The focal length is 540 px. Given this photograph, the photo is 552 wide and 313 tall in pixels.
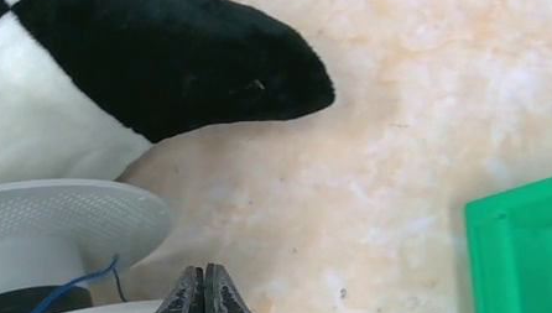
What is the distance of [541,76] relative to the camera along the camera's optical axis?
0.404 m

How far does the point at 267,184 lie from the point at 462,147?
0.139 m

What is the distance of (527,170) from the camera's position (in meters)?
0.381

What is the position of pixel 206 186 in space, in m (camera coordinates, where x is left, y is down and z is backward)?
(0.055, 0.023, -0.409)

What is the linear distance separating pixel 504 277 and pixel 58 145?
27.3 centimetres

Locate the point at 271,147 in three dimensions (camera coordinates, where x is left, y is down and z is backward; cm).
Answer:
(0.5, -0.6, -41.3)

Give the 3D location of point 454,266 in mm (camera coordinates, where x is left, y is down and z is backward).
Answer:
(-118, 74, -364)

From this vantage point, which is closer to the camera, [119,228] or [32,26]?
[32,26]

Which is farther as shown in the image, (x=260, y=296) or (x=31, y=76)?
(x=260, y=296)

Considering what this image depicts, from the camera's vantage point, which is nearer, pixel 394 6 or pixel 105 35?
pixel 105 35

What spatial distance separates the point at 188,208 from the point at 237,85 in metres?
0.120

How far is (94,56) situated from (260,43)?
9.7 cm

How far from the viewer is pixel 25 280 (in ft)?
0.858

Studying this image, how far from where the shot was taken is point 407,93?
0.413m

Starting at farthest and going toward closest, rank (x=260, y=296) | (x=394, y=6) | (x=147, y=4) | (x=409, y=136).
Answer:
(x=394, y=6) → (x=409, y=136) → (x=260, y=296) → (x=147, y=4)

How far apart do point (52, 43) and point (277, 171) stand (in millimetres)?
187

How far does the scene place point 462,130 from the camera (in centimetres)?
39.7

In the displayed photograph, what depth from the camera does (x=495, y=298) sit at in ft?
1.042

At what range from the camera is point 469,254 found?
340 millimetres

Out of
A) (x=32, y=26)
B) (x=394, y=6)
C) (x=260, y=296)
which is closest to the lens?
(x=32, y=26)

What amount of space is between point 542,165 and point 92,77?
0.299m

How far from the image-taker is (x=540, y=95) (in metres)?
0.399

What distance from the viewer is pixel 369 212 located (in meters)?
0.385
